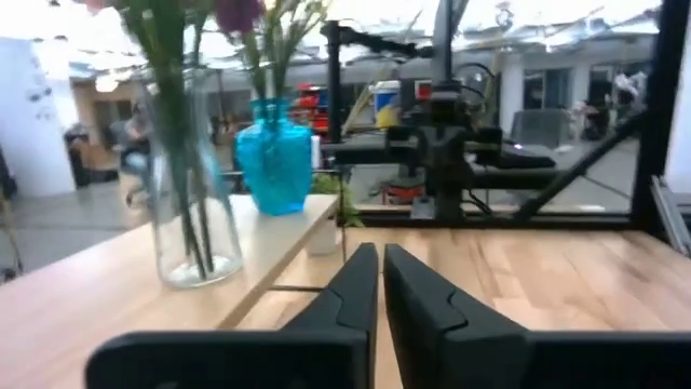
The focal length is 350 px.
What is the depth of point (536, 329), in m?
0.400
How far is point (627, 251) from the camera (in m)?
0.571
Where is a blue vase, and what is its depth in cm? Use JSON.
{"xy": [272, 151], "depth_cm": 37.8}
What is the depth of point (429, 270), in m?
0.084
